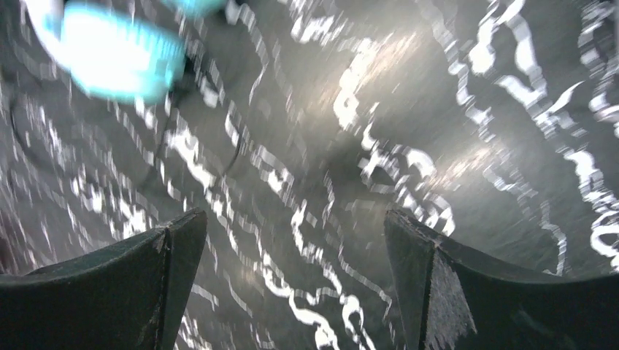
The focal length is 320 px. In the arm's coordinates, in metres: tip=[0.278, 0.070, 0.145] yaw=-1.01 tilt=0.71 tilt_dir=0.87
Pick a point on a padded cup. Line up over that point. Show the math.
Padded cup: at (125, 54)
Going straight down, the gripper lands at: (337, 169)
Offset right in the image ≈ -0.140 m
Offset up in the image ≈ 0.089 m
Image right, in the arm's axes = (cos(yaw), sin(yaw)) = (cos(-1.01), sin(-1.01)) = (0.532, -0.847)
Image up, in the arm's axes = (-sin(yaw), cos(yaw)) = (0.847, 0.532)
Move = offset right × image right + offset up × image up = -0.140 × (0.532, -0.847) + 0.089 × (0.847, 0.532) = (0.001, 0.166) m
Target = tip + move = (0.278, 0.070) + (0.001, 0.166) = (0.279, 0.236) m
Length of the move = √(0.001² + 0.166²) = 0.166 m
Lined up already (within 0.02 m)? 0.166 ≥ 0.02, so no
